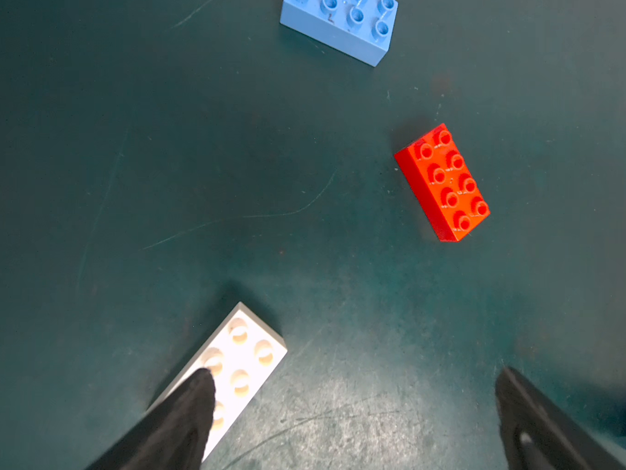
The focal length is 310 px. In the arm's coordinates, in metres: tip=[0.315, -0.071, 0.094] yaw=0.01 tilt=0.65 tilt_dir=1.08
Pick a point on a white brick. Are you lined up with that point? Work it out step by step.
White brick: pixel (247, 356)
Where the gripper would land, going straight down: (305, 329)
Offset right in the image ≈ -0.030 m
Offset up in the image ≈ -0.006 m
Image right, in the arm's axes = (cos(yaw), sin(yaw)) = (cos(0.01), sin(0.01)) = (1.000, 0.010)
Image up, in the arm's axes = (-sin(yaw), cos(yaw)) = (-0.010, 1.000)
Move = offset right · image right + offset up · image up = -0.030 · (1.000, 0.010) + (-0.006) · (-0.010, 1.000) = (-0.030, -0.006) m
New position = tip + move = (0.315, -0.071) + (-0.030, -0.006) = (0.285, -0.077) m
Length of the move = √((-0.030)² + (-0.006)²) = 0.031 m
Lined up (within 0.02 m)? 0.031 ≥ 0.02, so no
